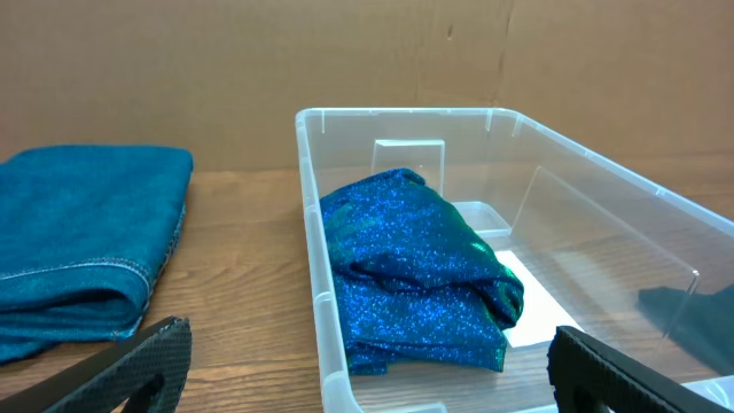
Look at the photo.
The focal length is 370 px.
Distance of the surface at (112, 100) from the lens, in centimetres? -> 51.0 centimetres
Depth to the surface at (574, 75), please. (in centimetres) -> 64.9 centimetres
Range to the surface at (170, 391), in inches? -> 3.4 inches
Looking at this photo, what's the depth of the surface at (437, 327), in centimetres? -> 26.7 centimetres
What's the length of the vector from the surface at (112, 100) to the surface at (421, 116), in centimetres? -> 42.4 centimetres
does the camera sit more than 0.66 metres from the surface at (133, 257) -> No
